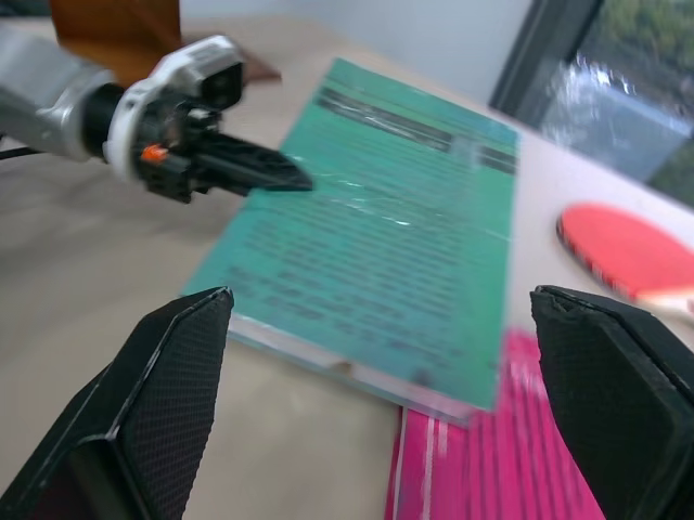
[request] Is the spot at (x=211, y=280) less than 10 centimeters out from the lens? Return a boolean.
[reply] false
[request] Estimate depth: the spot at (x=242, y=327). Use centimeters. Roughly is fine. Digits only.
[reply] 20
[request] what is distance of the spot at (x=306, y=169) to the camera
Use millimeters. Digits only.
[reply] 271
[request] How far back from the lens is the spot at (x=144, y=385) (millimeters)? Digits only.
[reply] 62
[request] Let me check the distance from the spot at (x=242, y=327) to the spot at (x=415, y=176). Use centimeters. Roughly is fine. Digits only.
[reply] 16
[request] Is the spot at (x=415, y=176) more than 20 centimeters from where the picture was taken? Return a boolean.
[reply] true
